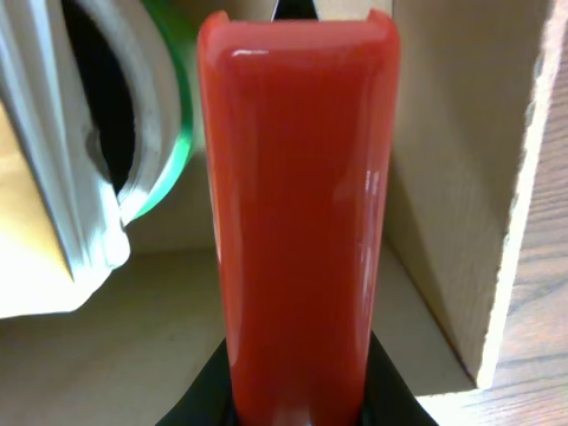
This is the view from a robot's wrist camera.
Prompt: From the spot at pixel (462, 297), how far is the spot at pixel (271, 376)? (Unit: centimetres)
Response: Somewhere around 7.8 centimetres.

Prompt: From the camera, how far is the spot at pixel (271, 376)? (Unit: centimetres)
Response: Estimated at 6.1 centimetres.

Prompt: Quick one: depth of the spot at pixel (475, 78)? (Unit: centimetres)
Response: The depth is 9.8 centimetres.

